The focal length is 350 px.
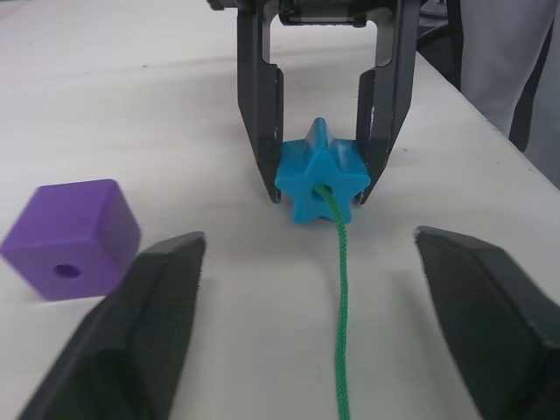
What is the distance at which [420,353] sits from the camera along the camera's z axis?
9.8cm

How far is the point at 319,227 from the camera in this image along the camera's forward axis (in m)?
0.136

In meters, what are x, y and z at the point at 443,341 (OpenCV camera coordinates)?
(0.048, 0.039, 0.100)

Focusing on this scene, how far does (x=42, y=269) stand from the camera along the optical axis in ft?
0.347

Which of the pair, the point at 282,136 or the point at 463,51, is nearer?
the point at 282,136

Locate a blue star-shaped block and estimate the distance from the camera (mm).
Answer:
(318, 178), 121 mm

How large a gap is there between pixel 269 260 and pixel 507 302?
7.8 cm

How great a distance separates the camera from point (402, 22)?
113 millimetres

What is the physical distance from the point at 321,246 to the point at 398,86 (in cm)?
6.2

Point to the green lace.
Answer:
(341, 332)

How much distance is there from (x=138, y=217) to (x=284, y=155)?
6.7 centimetres

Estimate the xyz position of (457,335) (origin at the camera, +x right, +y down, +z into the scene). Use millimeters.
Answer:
(41, 29, 78)

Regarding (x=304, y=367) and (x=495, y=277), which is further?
(x=304, y=367)

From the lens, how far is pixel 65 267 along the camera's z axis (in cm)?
11.0

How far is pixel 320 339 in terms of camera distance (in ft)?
0.341

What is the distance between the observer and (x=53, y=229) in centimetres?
10.3

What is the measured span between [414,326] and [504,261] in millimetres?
43

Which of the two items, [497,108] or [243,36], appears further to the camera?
[497,108]

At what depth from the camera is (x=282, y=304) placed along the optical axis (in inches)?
4.45

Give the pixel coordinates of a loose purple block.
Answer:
(70, 239)
